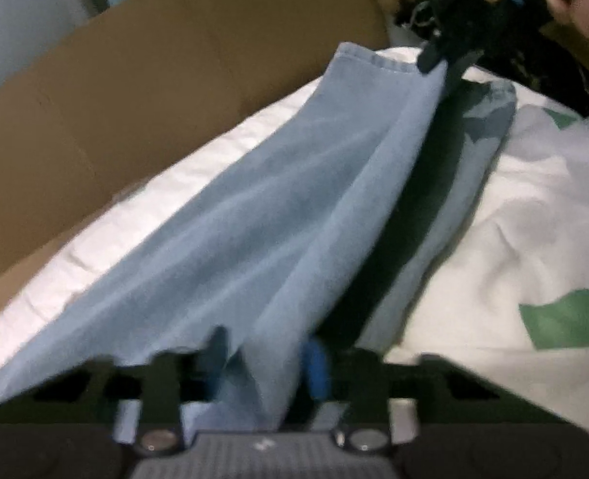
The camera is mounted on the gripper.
**Who's farther from the camera here, the surface at (66, 297) or the surface at (241, 142)?
A: the surface at (66, 297)
B: the surface at (241, 142)**
B

**How far back from the lens is the surface at (113, 144)?
A: 39.2 cm
B: 61.5 cm
C: 25.0 cm**
A

**Determine whether the surface at (190, 104) or the surface at (449, 411) is closer to the camera.
A: the surface at (190, 104)
B: the surface at (449, 411)**
B

**Is the surface at (388, 342) nearer the camera than the surface at (442, 24) is?
A: Yes
B: No**
A

**The surface at (388, 342) is how far from the surface at (442, 24)?
A: 37.8 cm
B: 21.3 cm
C: 67.1 cm
D: 119.1 cm**
B

